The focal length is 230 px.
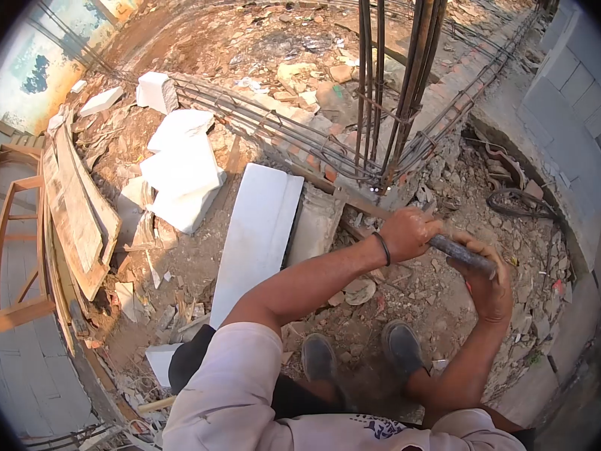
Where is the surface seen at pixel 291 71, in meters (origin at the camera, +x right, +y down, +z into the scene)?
(-0.044, -0.682, 0.853)

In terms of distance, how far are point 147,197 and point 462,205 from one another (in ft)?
4.01

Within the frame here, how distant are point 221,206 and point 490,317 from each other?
849mm

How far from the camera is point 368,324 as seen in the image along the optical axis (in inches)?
24.36

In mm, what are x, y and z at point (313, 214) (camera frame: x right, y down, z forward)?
(42, -34, 730)

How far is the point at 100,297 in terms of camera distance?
0.84 meters

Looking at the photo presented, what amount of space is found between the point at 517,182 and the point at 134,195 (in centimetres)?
152.0

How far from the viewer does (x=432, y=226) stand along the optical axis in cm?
32.4

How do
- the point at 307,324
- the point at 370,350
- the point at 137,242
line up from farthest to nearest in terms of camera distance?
the point at 137,242
the point at 307,324
the point at 370,350

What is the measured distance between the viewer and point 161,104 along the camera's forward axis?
82.6 cm

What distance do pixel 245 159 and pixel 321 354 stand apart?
75.6 cm

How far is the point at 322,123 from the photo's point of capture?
0.66 meters

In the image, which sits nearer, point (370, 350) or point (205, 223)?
point (370, 350)

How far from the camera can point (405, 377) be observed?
0.46 metres

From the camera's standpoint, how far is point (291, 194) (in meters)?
0.74

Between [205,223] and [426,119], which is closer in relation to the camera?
[426,119]

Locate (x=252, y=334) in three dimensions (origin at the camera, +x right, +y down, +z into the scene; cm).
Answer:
(-5.9, 13.3, 25.6)

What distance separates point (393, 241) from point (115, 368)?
5.398 ft

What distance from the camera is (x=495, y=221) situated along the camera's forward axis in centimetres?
57.7

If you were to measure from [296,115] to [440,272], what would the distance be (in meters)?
0.68

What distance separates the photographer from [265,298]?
12.44 inches

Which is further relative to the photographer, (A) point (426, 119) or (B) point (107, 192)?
(B) point (107, 192)

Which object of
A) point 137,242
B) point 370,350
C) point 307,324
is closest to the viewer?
point 370,350
